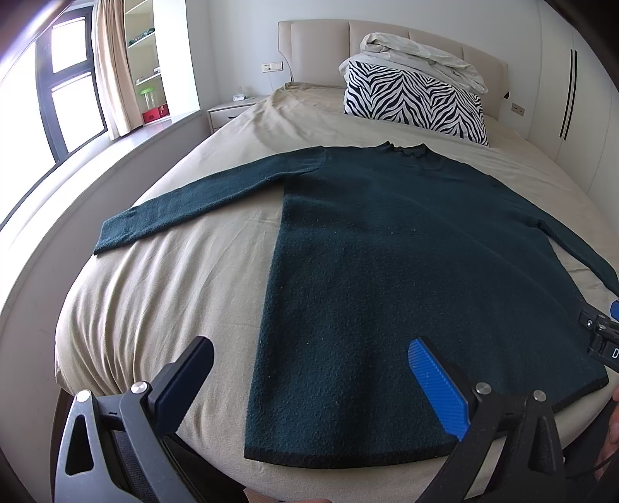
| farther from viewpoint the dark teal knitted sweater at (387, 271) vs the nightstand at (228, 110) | The nightstand. |
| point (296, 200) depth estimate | 282mm. |
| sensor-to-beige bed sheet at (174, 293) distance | 215mm. |
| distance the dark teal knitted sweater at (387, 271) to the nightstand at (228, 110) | 1705mm. |
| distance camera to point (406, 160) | 410mm. |
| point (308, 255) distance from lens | 236mm. |
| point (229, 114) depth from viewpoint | 1360mm. |
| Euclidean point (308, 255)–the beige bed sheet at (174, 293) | 144mm. |
